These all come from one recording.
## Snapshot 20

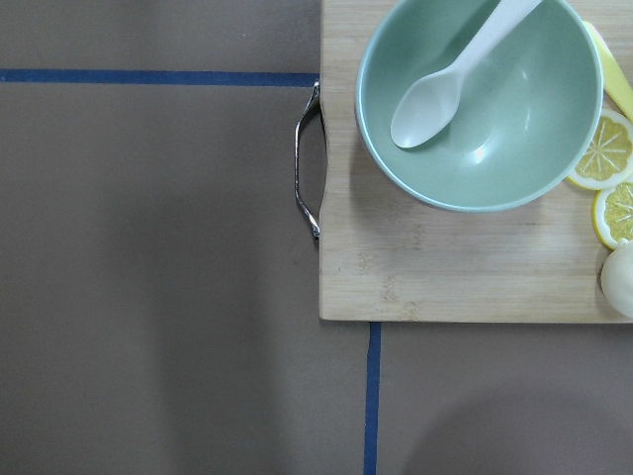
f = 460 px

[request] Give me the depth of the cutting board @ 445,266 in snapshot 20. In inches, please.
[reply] 13.2 inches
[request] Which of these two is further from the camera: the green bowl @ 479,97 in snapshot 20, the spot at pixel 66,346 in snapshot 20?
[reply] The spot at pixel 66,346 in snapshot 20
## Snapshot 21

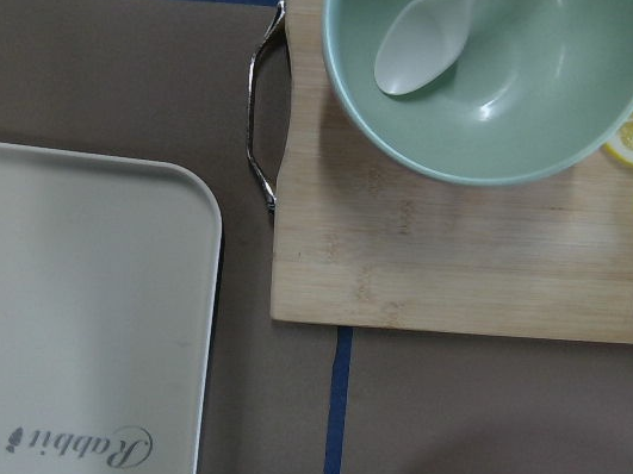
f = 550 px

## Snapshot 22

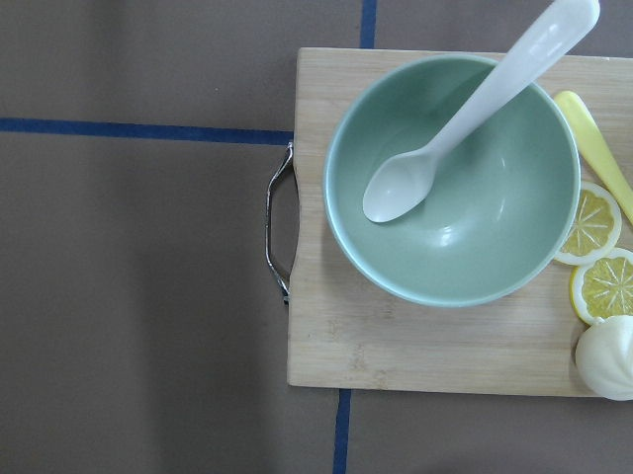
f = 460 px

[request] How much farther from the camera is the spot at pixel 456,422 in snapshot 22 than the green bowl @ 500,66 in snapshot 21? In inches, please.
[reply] 3.0 inches
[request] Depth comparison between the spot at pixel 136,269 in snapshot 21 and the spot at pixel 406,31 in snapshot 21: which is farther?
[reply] The spot at pixel 136,269 in snapshot 21
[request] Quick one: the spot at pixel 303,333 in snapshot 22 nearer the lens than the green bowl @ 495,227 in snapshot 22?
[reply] Nope
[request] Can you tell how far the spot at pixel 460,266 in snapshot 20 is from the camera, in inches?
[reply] 13.2 inches
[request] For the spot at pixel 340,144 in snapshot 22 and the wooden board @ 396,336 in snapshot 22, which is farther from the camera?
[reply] The wooden board @ 396,336 in snapshot 22
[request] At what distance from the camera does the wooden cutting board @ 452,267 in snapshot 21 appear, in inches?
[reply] 12.0 inches
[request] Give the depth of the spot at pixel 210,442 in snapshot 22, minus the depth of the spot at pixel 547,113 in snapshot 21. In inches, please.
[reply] 4.0 inches
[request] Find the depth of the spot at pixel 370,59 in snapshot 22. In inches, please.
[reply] 12.4 inches
